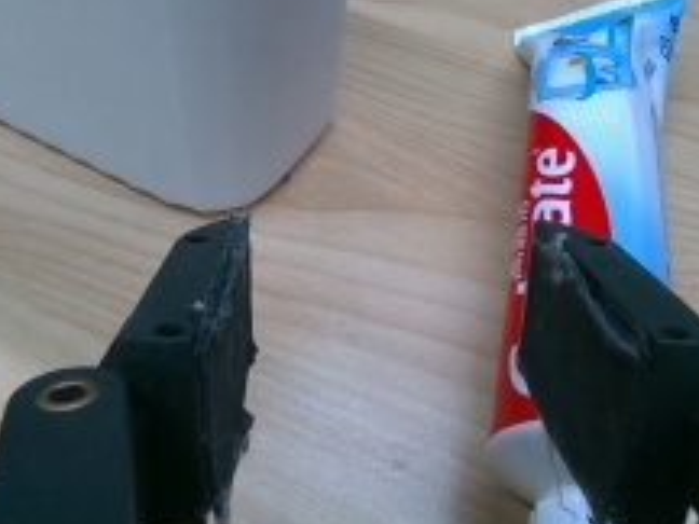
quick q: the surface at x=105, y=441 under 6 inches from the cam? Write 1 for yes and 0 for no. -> 1
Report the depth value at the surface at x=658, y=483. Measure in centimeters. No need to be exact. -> 8 centimeters
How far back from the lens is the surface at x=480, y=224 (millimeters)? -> 204 millimeters
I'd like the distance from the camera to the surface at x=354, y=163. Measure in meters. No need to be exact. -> 0.22 meters
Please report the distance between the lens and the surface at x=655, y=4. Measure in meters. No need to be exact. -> 0.23 meters
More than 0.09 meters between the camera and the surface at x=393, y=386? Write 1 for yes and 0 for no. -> 1
